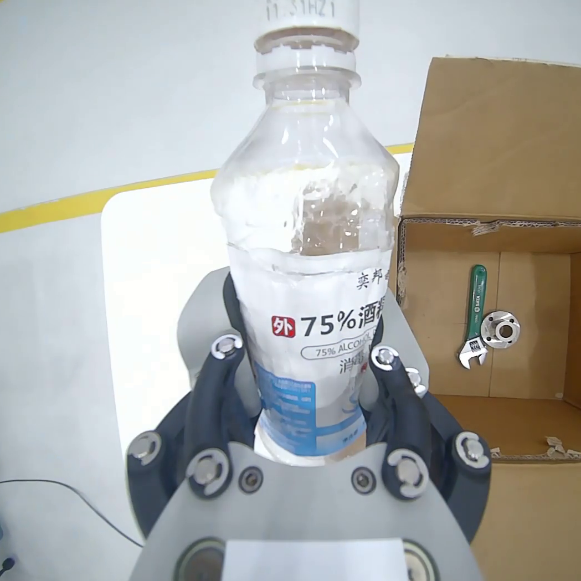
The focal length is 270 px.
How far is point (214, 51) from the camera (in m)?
1.05
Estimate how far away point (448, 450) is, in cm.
7.1
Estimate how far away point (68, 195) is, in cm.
113.2
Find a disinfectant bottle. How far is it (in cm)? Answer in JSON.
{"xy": [306, 220], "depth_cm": 7.3}
